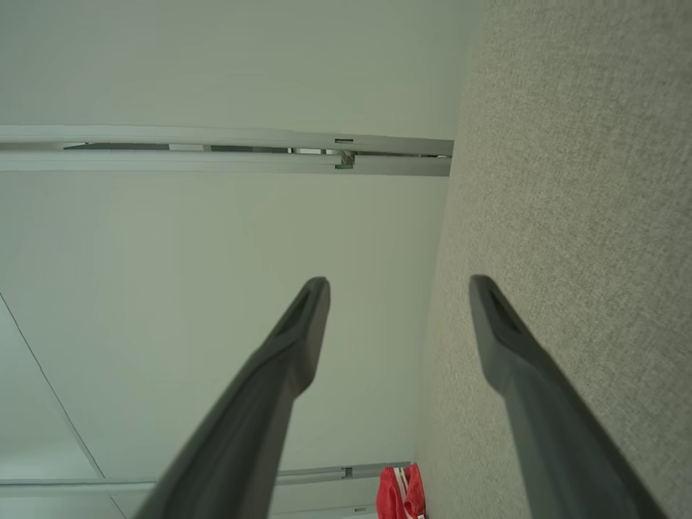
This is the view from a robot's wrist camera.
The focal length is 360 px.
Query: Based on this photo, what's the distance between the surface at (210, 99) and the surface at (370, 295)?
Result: 18.4in
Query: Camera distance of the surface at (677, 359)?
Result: 4.2in
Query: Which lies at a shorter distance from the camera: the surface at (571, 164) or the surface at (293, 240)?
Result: the surface at (571, 164)
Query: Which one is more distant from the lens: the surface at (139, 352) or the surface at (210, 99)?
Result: the surface at (139, 352)
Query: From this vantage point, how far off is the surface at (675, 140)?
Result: 4.1in
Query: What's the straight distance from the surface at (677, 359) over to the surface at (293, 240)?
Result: 25.3in
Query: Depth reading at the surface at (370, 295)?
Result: 30.2in
